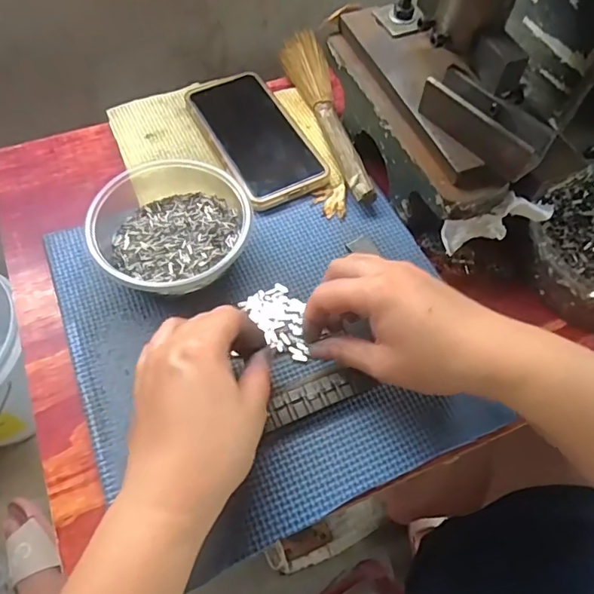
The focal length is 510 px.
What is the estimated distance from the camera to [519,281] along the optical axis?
40.1 cm

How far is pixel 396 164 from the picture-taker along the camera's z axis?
1.310 feet

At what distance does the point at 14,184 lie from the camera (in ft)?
1.459

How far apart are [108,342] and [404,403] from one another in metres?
0.212

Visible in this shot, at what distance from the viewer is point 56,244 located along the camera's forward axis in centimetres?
40.1

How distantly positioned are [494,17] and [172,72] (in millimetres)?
446

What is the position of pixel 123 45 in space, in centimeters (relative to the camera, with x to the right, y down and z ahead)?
(-21.4, -30.9, 62.2)

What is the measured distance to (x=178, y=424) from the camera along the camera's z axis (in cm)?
24.8

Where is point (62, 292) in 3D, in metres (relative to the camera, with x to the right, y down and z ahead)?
(-0.176, -0.004, 0.381)

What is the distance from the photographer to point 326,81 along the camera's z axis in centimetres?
49.5

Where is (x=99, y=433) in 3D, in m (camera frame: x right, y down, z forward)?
(-0.129, 0.089, 0.330)

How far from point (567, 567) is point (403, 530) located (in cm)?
67.6

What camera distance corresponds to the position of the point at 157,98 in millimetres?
492

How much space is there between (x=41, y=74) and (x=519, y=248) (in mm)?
597

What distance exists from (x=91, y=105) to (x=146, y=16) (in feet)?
0.451

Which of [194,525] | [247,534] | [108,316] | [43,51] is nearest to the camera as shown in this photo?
[194,525]

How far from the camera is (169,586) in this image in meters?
0.231

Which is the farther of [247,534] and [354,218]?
[354,218]

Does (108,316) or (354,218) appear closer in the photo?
(108,316)

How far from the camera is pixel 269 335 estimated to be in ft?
1.183

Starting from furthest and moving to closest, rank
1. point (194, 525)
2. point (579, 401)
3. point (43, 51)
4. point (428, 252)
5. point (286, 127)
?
point (43, 51), point (286, 127), point (428, 252), point (579, 401), point (194, 525)

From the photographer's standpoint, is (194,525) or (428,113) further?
(428,113)

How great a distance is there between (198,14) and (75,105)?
7.96 inches
